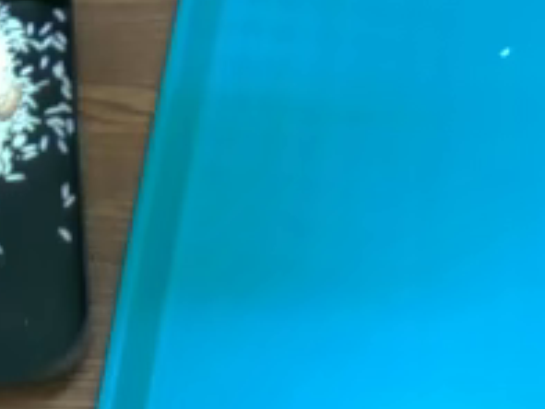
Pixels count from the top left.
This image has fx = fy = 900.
Quick one: depth of the point at 421,263?
Looking through the camera, the point at 421,263 is about 36.1 cm away.

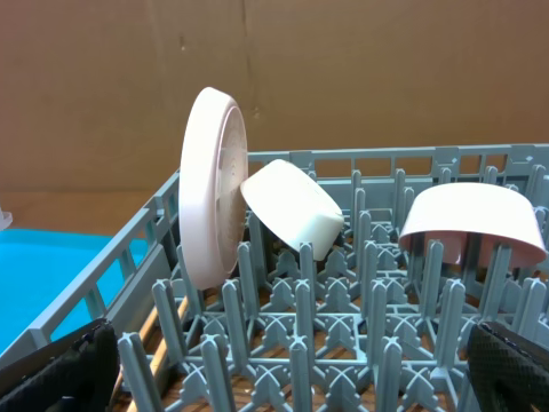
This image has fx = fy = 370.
Quick one: depth of the point at 112,321?
Looking through the camera, the point at 112,321 is about 30.1 cm away.

